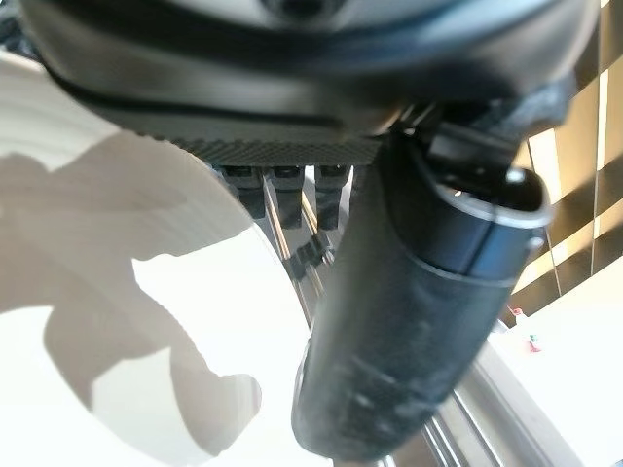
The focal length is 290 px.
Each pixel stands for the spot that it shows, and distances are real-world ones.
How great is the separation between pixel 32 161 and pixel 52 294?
0.177ft

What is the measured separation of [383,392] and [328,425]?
2.4 centimetres

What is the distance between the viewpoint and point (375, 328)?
60mm

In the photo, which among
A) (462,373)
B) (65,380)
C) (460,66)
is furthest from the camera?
(65,380)

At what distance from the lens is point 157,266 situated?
15.4 cm

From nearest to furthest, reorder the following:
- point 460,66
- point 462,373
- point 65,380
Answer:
point 460,66
point 462,373
point 65,380

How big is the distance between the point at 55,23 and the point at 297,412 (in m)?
0.10

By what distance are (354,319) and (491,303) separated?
1.02 inches

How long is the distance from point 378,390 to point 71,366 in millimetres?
120

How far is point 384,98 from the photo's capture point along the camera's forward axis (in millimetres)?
45

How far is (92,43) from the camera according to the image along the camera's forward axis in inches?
1.58

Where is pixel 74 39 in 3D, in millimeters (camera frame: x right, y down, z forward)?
(-35, -29, 40)

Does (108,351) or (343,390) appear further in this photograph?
(108,351)

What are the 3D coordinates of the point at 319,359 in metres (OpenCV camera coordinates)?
(-0.001, 0.029, 0.074)

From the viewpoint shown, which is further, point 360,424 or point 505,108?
point 360,424

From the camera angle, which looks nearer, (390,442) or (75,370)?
(390,442)

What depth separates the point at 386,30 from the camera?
0.127ft

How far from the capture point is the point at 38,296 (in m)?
0.12

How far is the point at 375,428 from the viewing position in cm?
7.5

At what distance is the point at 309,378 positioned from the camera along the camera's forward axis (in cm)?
8.1

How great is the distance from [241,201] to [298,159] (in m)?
0.08

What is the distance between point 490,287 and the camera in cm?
5.1

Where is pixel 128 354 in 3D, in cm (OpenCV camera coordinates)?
(-8.9, 5.0, 13.4)
